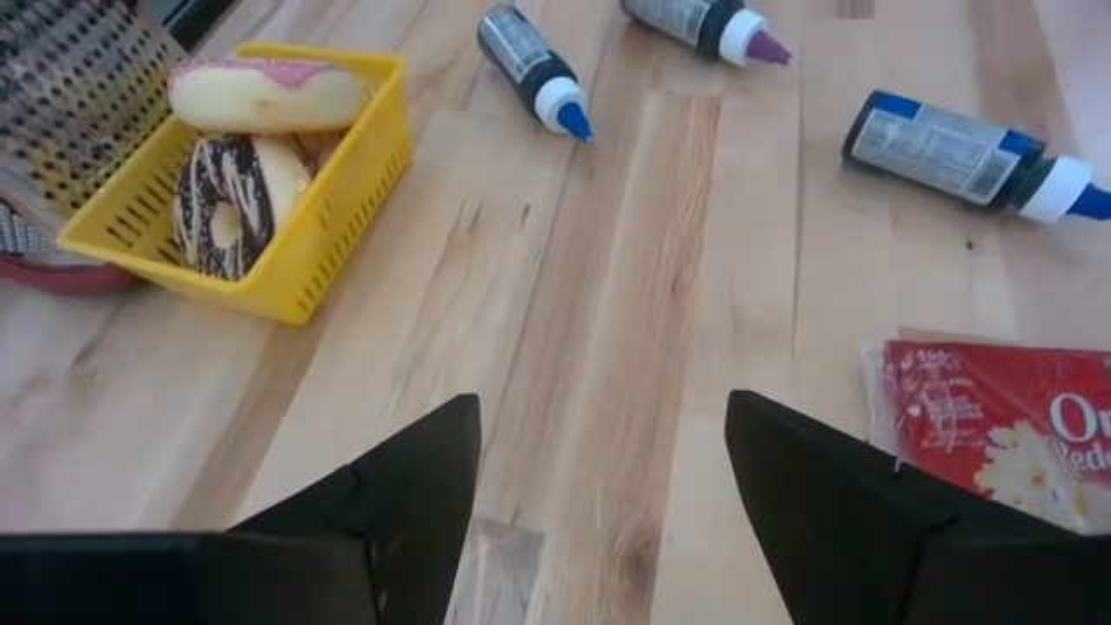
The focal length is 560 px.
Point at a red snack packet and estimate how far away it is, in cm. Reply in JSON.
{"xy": [990, 410], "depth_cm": 20.6}
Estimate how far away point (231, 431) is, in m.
0.26
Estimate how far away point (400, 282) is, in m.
0.29
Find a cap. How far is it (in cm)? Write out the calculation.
Location: (561, 101)
Opposite edges: (554, 78), (565, 130)
Size in pixels = sqrt((565 - 554)^2 + (130 - 78)^2) = 53 px
Physical size ≈ 3.0 cm
Depth = focal length * physical size / size in pixels = 560 * 3.0 / 53 = 31.7 cm
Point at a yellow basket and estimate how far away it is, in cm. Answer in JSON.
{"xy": [117, 231], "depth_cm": 28.2}
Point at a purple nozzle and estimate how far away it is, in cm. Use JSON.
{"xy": [766, 49], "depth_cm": 32.2}
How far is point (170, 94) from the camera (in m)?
0.25
